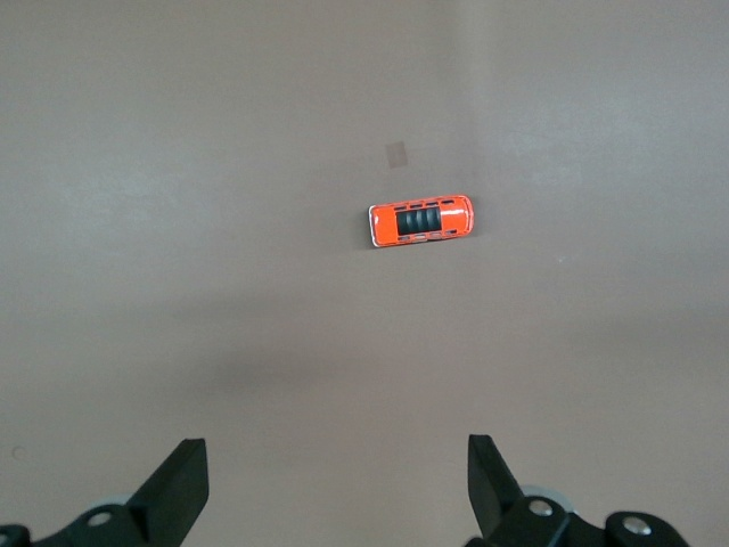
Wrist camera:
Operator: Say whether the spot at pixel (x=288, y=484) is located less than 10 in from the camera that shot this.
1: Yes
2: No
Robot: 2: No
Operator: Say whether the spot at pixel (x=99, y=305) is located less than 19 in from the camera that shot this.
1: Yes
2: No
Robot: 2: No
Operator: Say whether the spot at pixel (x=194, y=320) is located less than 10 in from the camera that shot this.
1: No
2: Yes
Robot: 1: No
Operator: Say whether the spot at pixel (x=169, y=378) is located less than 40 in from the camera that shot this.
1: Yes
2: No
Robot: 1: Yes
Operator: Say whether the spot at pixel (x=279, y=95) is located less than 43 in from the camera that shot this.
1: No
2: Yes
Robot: 2: Yes
